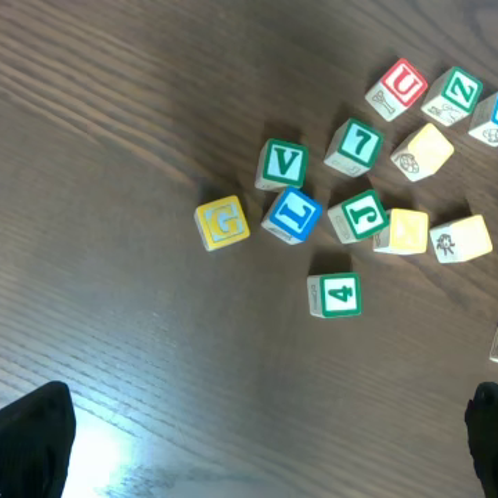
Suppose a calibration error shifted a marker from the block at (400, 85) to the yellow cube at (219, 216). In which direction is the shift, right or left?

left

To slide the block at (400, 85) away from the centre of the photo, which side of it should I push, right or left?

left

